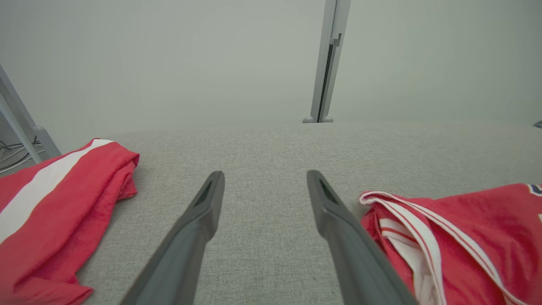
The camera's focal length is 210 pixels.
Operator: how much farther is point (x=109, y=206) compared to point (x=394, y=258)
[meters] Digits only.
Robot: 0.056
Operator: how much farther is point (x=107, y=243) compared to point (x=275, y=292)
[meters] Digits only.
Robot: 0.033
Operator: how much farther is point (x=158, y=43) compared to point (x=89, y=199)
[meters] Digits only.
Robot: 0.385
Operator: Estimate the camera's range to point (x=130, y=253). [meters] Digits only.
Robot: 0.186
